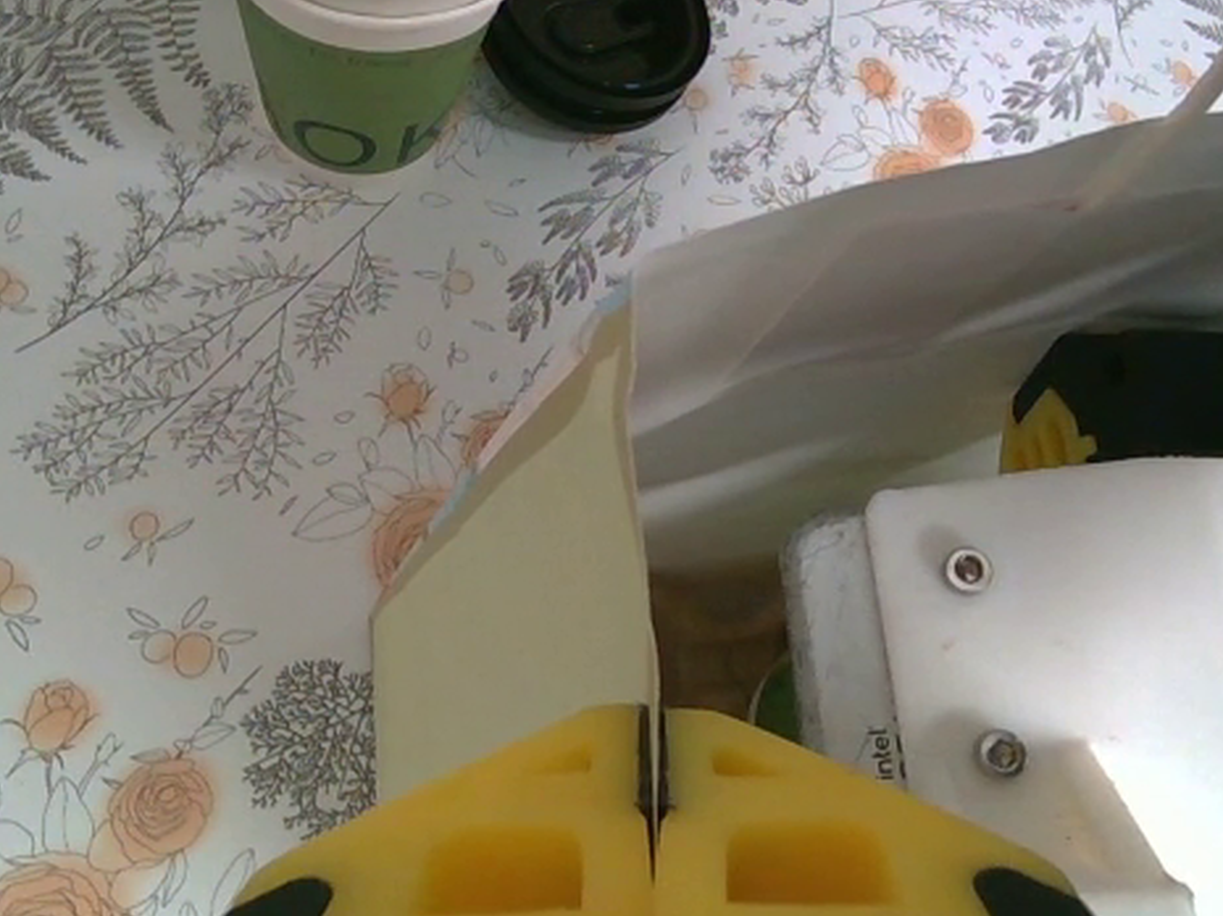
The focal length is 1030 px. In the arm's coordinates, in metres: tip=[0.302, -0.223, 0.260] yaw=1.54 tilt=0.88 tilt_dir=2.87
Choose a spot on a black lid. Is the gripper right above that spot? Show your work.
Black lid: at (598, 43)
Where the gripper would land: (425, 800)
Error right in the image ≈ 0.045 m
Error up in the image ≈ 0.274 m
Image right, in the arm's axes = (cos(yaw), sin(yaw)) = (cos(1.54), sin(1.54)) = (0.031, 1.000)
Image up, in the arm's axes = (-sin(yaw), cos(yaw)) = (-1.000, 0.031)
Move = error right × image right + error up × image up = 0.045 × (0.031, 1.000) + 0.274 × (-1.000, 0.031) = (-0.273, 0.053) m
Goal = tip + move = (0.302, -0.223) + (-0.273, 0.053) = (0.029, -0.170) m
Distance to move = √((-0.273)² + 0.053²) = 0.278 m
Lined up (within 0.02 m)? 0.278 ≥ 0.02, so no
